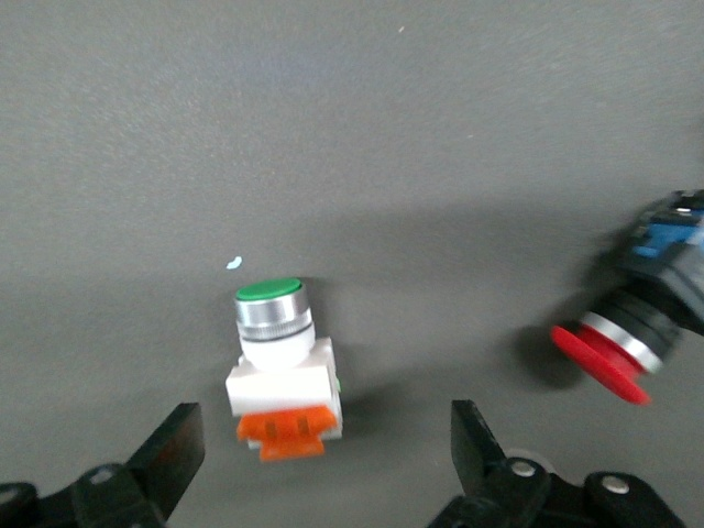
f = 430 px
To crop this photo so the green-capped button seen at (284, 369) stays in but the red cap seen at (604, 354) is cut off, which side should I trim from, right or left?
Right.
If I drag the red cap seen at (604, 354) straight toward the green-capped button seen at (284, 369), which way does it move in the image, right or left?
Left.
